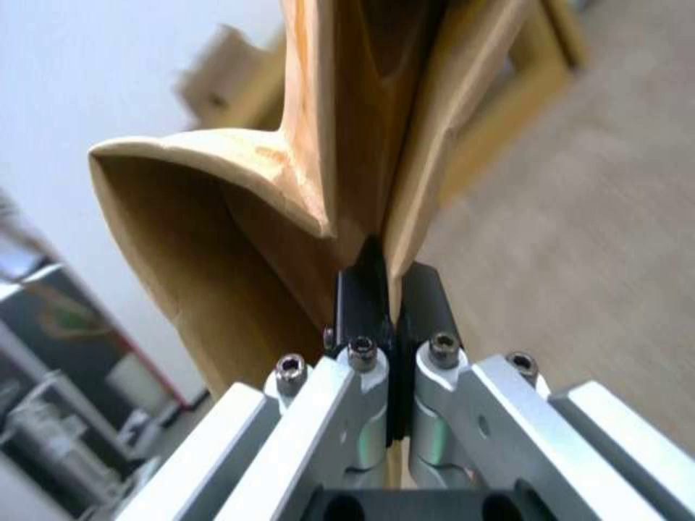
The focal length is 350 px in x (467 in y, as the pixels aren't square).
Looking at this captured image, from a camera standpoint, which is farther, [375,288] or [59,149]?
[59,149]

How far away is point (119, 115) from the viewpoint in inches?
70.83

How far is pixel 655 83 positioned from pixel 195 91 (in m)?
1.53

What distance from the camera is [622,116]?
38.47 inches

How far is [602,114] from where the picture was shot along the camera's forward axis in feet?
3.45

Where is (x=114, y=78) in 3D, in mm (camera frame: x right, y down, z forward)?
(-1173, -689, 1758)

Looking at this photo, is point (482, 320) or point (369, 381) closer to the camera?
point (369, 381)

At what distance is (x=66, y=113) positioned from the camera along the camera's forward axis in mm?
1772

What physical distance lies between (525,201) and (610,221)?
30.1 cm

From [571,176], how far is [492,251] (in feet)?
0.85

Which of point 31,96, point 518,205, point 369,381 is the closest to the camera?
point 369,381

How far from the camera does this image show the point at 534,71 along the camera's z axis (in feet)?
4.44

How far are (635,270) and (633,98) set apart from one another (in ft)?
1.85

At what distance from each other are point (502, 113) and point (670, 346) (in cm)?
98.5

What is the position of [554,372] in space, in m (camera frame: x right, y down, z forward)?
(0.376, 0.153, 0.642)

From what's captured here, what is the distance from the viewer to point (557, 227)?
2.900 feet

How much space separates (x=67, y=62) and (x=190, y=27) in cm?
60.9

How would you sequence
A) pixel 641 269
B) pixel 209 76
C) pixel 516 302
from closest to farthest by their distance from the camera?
pixel 641 269, pixel 516 302, pixel 209 76

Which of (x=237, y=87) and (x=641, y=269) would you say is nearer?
(x=641, y=269)

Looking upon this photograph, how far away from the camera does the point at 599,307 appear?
0.66 metres

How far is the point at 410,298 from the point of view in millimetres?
107

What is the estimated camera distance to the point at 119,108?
5.875ft

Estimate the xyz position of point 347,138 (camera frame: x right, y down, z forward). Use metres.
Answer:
(0.000, -0.031, 0.118)
